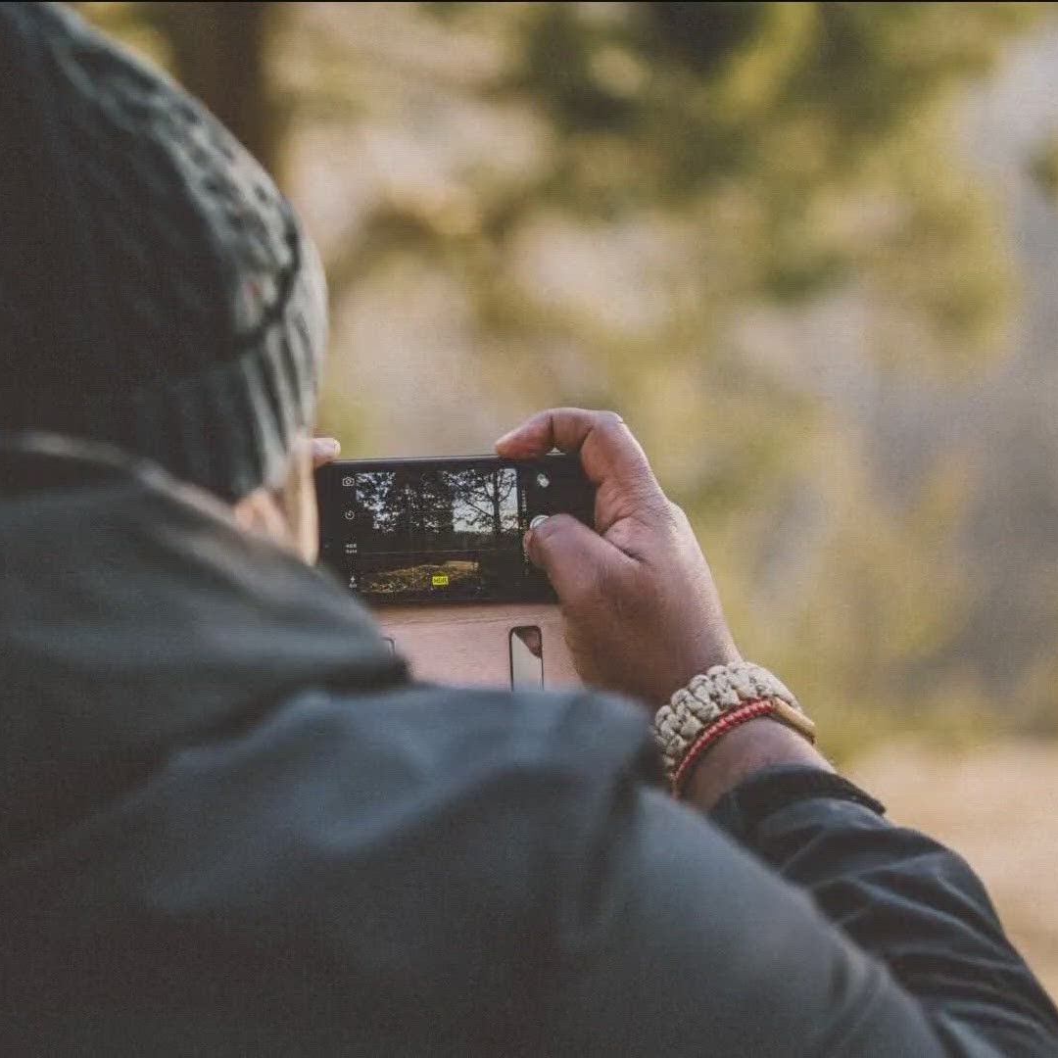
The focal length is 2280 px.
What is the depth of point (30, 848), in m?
0.78
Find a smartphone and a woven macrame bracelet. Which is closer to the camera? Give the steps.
Smartphone: at (443, 526), depth ≈ 123.2 cm
Woven macrame bracelet: at (719, 702), depth ≈ 103.4 cm
Depths: 103.4 < 123.2
Answer: woven macrame bracelet
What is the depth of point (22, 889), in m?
0.78
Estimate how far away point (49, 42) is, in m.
0.84
